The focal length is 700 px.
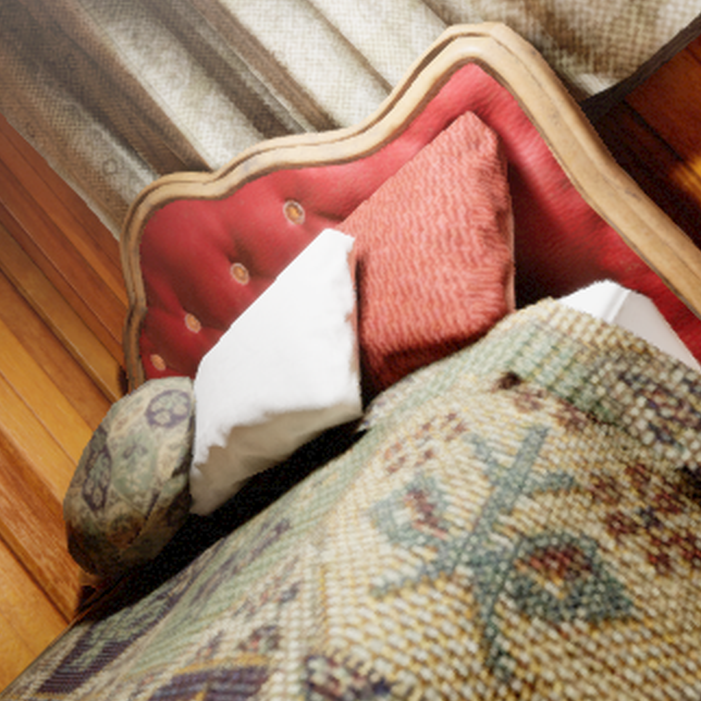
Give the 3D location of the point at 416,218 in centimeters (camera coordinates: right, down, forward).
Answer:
(8, -16, 84)

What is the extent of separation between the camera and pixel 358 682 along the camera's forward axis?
1.35 feet

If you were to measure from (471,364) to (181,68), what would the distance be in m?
0.87

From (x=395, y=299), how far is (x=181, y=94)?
68 cm

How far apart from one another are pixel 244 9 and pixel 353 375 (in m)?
0.68

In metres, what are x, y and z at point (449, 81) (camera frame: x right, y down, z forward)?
(0.13, -0.36, 0.91)

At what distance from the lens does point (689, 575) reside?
524 mm

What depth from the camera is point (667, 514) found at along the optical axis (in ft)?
1.82

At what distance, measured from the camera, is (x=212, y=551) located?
97 cm

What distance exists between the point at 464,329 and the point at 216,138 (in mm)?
718

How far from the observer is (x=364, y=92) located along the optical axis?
1083 mm

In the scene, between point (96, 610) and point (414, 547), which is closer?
point (414, 547)

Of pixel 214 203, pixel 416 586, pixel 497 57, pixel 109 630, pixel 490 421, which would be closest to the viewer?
pixel 416 586

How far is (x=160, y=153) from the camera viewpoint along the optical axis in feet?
4.63

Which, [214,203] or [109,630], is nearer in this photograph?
[109,630]

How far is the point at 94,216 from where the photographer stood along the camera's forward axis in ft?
5.87

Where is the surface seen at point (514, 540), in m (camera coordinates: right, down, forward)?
(0.10, 0.12, 0.49)

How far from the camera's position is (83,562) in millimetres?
1100

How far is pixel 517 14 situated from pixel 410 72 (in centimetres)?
15

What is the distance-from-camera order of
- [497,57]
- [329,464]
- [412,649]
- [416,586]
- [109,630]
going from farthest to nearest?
[109,630]
[497,57]
[329,464]
[416,586]
[412,649]

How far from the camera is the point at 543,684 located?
44 cm

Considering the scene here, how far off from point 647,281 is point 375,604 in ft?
2.11

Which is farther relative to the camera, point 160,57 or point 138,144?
point 138,144
